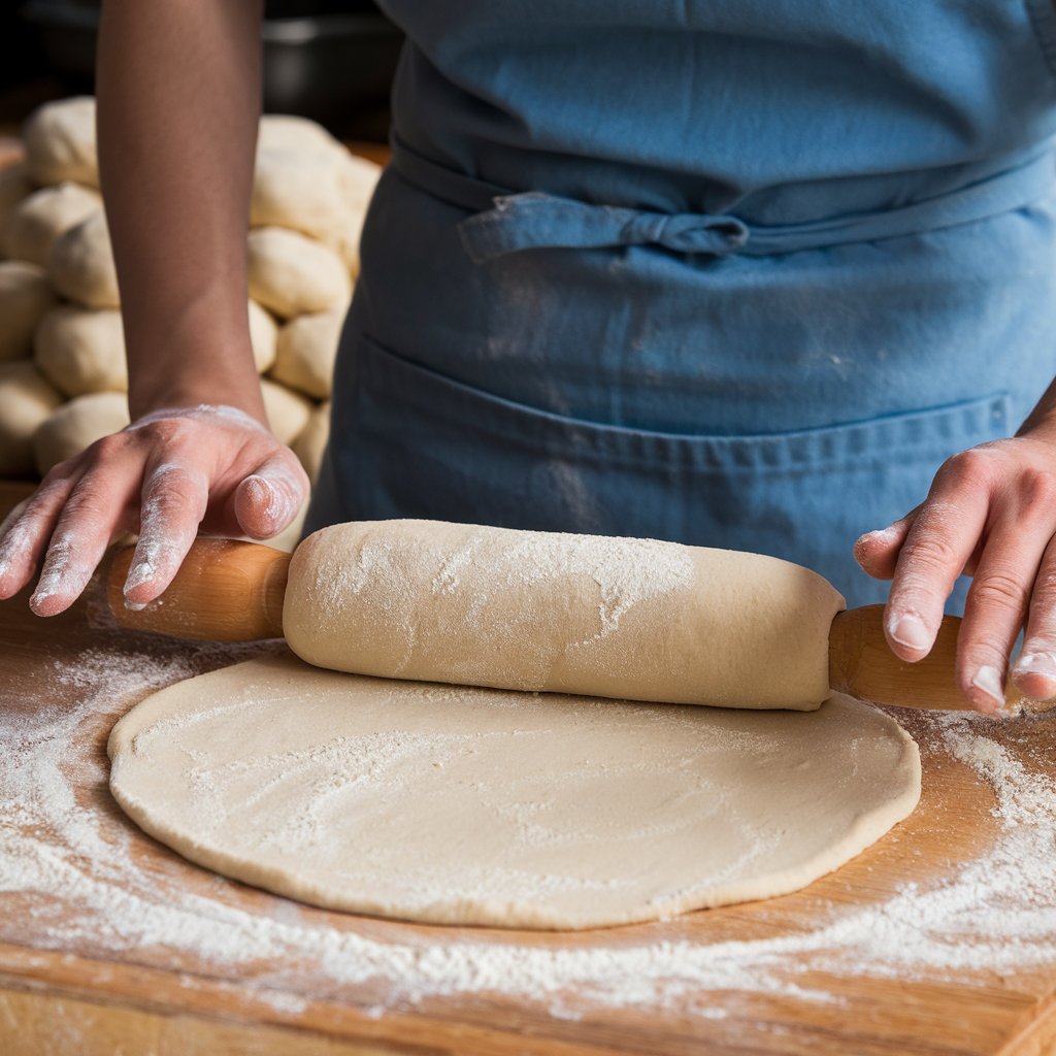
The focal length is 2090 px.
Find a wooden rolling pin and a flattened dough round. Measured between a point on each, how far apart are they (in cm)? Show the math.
Wooden rolling pin: at (381, 635), depth ≈ 91.8 cm
Flattened dough round: at (501, 795), depth ≈ 83.8 cm
Gap in the image plane ≈ 8.1 cm
Depth gap = 91.8 - 83.8 = 8.0 cm
Straight-line distance = √(gap in the image plane² + depth gap²) = √(8.1² + 8.0²) = 11.4 cm
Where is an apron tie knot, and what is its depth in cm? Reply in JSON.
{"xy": [591, 227], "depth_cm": 98.6}
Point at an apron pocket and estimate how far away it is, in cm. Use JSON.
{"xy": [633, 472], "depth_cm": 101.0}
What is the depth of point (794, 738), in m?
0.890
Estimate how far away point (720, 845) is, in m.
0.810
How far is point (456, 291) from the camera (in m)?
1.031
